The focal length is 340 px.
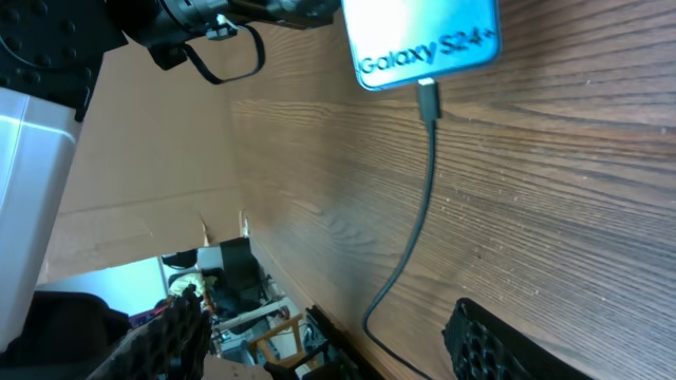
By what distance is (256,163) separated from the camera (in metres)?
0.773

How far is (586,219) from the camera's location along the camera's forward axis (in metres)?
0.209

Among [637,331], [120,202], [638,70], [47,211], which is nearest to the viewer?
[638,70]

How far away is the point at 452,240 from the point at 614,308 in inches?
4.85

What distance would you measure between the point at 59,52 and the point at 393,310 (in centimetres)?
38.9

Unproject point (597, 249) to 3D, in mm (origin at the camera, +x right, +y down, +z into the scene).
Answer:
(159, 37, 207)

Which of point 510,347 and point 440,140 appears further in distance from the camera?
point 440,140

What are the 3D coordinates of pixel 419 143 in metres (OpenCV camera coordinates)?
(0.079, -0.042, 0.319)

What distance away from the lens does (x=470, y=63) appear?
17.2 cm

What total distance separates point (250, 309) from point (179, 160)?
3013 millimetres

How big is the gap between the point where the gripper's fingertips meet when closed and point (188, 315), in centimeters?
3.8

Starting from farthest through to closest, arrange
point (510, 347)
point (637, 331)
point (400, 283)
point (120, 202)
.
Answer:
1. point (120, 202)
2. point (400, 283)
3. point (637, 331)
4. point (510, 347)

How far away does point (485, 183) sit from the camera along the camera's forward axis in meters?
0.266

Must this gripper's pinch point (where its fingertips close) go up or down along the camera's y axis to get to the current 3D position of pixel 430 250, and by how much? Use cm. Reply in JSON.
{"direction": "down", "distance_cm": 2.6}

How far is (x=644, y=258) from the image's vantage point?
18.7 cm

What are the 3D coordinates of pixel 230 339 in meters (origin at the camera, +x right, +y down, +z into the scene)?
(-0.960, 1.389, 3.139)

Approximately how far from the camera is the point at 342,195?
0.463 metres

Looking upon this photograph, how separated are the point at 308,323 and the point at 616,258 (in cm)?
51.3

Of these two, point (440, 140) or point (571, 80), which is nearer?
point (571, 80)

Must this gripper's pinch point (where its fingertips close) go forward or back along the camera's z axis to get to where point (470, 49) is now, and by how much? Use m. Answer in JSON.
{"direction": "forward", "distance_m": 0.074}

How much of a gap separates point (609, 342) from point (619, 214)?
0.083 m

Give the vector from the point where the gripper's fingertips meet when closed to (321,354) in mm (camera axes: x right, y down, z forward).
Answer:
(-21, 229, 450)

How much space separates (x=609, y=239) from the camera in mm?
199

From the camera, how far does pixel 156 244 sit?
85.3cm

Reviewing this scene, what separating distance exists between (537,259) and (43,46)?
0.337m

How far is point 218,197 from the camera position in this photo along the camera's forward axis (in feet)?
2.978

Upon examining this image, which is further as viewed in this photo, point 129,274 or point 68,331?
point 129,274
